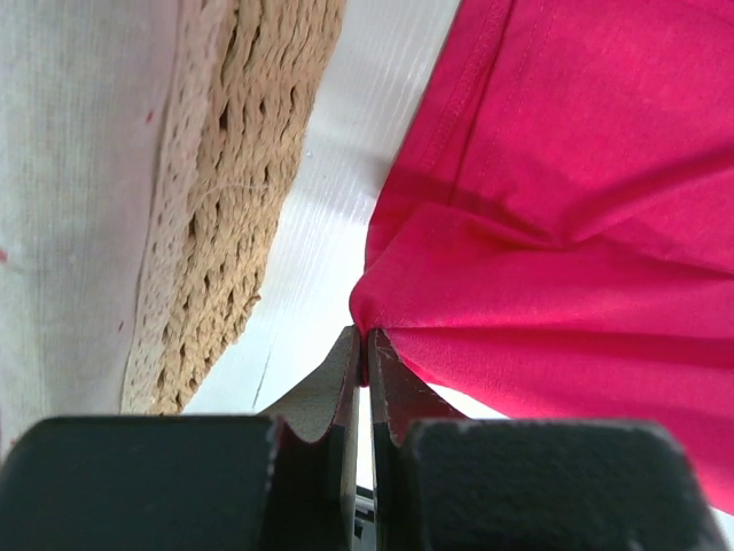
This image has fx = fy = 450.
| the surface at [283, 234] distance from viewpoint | 10.4 in |
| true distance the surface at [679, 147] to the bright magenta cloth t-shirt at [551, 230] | 2.7 in |
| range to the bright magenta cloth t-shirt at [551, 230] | 9.0 in |
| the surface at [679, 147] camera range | 7.9 in |
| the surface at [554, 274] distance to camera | 8.9 in |
